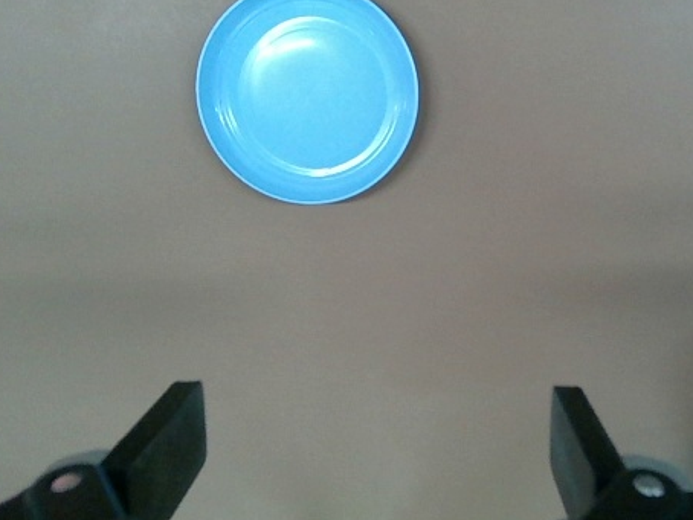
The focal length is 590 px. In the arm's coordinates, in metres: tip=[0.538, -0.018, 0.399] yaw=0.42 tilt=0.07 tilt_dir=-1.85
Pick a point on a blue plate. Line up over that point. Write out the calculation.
Blue plate: at (307, 80)
Where the gripper would land: (425, 177)
Offset right in the picture: about -0.107 m
Offset up in the picture: about 0.093 m
Picture right, in the arm's axes = (cos(yaw), sin(yaw)) = (cos(0.42), sin(0.42)) = (0.913, 0.408)
Picture up, in the arm's axes = (-sin(yaw), cos(yaw)) = (-0.408, 0.913)
Move = offset right * picture right + offset up * picture up = -0.107 * (0.913, 0.408) + 0.093 * (-0.408, 0.913) = (-0.136, 0.041) m
Target = tip + move = (0.538, -0.018) + (-0.136, 0.041) = (0.402, 0.023) m
Length of the move = sqrt((-0.136)^2 + 0.041^2) = 0.142 m
Already lined up (within 0.02 m)? 0.142 >= 0.02, so no
